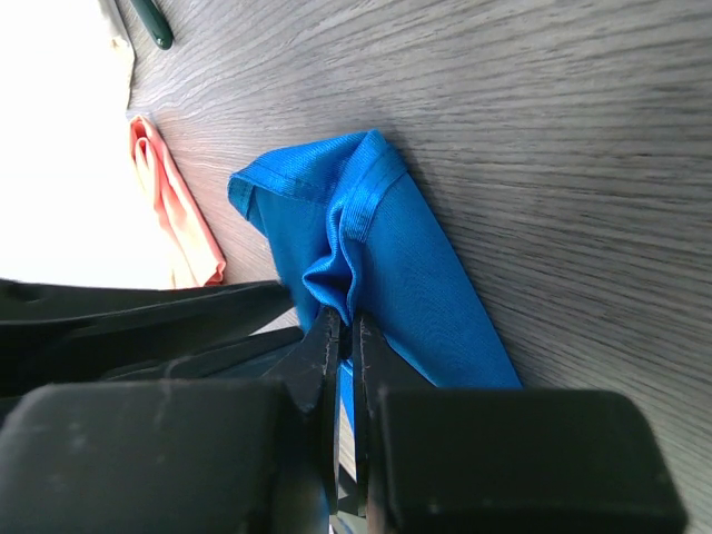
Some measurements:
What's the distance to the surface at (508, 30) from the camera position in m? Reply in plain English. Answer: The camera's distance to the surface at (508, 30) comes out to 0.085 m.
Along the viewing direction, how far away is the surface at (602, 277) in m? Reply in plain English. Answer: As far as I can tell, the surface at (602, 277) is 0.088 m from the camera.
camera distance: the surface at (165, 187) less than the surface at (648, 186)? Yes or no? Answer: No
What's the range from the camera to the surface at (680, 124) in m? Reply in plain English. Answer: From the viewpoint of this photo, the surface at (680, 124) is 0.067 m away.
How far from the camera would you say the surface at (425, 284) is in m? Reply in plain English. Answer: The surface at (425, 284) appears at a camera distance of 0.118 m.
